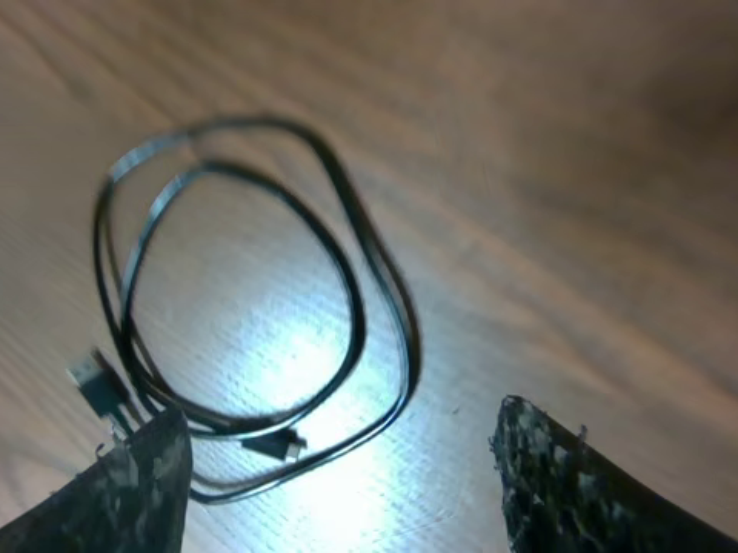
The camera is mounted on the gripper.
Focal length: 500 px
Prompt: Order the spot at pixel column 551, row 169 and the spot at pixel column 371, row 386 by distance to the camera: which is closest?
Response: The spot at pixel column 551, row 169.

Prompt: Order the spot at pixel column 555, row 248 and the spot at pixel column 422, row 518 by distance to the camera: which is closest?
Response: The spot at pixel column 555, row 248.

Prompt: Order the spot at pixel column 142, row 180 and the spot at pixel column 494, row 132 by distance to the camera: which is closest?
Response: The spot at pixel column 494, row 132.

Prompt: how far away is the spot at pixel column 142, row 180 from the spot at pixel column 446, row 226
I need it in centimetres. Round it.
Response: 15 centimeters.

